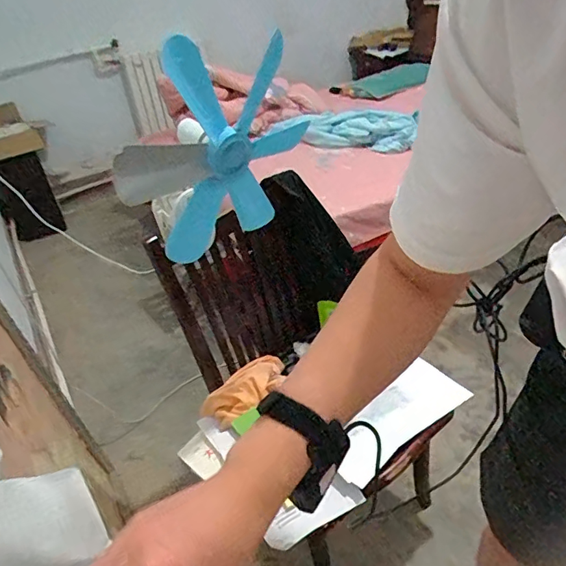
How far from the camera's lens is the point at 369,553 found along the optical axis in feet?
4.091

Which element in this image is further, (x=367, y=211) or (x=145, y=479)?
(x=367, y=211)

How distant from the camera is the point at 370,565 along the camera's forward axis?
123.9 centimetres

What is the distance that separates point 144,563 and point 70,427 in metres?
1.168

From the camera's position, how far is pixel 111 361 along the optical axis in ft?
6.578

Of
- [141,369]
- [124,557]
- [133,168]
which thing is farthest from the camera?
[141,369]

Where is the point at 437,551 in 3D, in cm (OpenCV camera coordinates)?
(42.0, 72.8, 131.0)

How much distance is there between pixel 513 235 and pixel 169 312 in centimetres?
204.6

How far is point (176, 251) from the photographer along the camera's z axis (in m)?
0.844

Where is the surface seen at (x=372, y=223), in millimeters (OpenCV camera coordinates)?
(341, -226, 1835)

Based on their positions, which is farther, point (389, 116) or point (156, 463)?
point (389, 116)

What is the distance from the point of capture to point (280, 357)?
1285 millimetres

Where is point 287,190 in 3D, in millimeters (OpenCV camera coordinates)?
(11, -217, 1136)

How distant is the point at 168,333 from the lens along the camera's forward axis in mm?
2221

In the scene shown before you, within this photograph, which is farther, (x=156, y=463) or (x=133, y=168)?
(x=156, y=463)

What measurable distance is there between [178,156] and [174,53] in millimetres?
156

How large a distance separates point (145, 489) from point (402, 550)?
0.771 meters

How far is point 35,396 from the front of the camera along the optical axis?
1227 mm

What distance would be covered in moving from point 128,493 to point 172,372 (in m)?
0.709

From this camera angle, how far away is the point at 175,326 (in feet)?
7.334

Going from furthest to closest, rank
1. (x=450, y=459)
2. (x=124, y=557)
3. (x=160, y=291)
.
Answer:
(x=160, y=291), (x=450, y=459), (x=124, y=557)

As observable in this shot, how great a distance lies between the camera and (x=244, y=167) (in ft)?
2.772

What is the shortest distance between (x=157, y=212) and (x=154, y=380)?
1.255 meters
